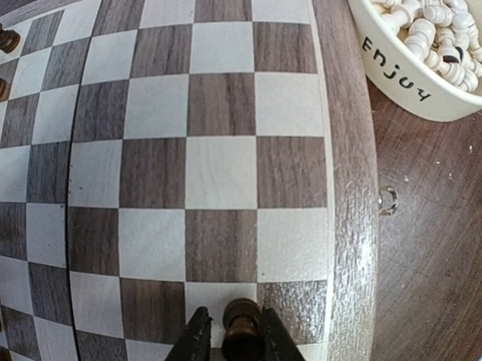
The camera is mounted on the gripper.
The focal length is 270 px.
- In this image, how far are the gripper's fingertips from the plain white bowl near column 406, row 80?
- roughly 13.9 cm
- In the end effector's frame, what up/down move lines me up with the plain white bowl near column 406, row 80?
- Up 8.7 cm.
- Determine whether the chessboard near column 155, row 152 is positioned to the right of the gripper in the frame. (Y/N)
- N
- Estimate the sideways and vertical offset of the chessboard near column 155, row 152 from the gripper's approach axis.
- Left 3.5 cm and up 5.1 cm.
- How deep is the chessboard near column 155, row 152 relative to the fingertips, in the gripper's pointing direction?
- About 4.4 cm.
